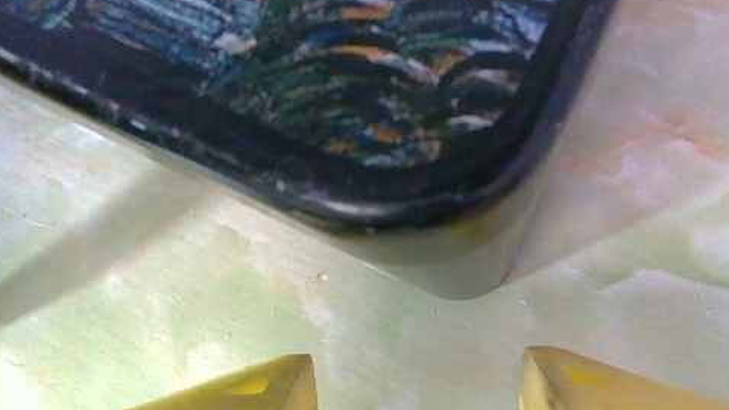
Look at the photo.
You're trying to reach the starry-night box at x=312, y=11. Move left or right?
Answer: left
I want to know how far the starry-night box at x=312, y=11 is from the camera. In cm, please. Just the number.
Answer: 7.1
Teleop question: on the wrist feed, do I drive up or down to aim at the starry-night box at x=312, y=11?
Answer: up
